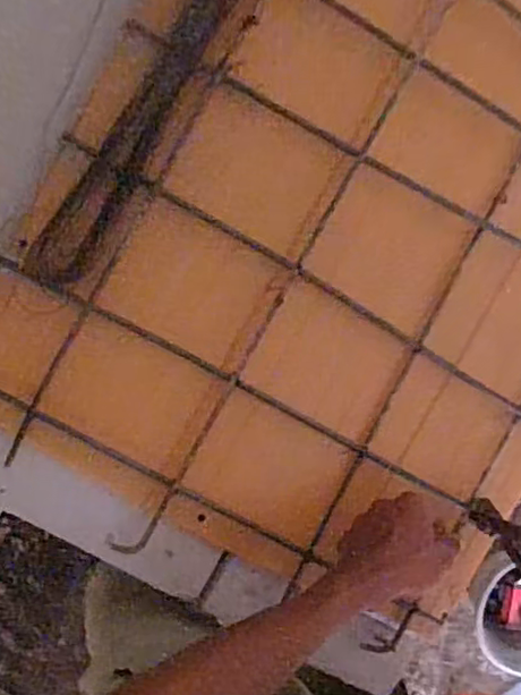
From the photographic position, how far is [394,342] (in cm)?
67.7

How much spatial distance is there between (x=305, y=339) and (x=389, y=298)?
0.283 feet

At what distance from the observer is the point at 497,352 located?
695 millimetres

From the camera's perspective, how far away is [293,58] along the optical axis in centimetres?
67.0

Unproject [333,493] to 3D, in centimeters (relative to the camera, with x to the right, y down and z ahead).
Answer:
(6.9, 14.1, 66.6)

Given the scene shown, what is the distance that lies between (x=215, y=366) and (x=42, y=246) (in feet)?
0.592

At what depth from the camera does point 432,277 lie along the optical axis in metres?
0.679

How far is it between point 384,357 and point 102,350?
0.850ft

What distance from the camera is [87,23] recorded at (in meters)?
0.644

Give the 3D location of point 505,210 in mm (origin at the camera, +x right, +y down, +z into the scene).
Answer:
(231, -124, 707)

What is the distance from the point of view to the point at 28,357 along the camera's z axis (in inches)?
24.62

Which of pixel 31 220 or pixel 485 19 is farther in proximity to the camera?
pixel 485 19

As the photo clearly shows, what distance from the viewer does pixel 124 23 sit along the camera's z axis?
0.647 m

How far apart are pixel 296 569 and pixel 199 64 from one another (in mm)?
462

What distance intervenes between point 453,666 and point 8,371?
4.203ft

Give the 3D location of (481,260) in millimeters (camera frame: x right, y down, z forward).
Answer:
(205, -76, 689)

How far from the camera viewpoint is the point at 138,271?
646 mm

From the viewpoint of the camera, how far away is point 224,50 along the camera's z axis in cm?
66.4

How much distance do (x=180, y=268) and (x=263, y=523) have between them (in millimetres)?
246

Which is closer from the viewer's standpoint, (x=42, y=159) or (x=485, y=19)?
(x=42, y=159)
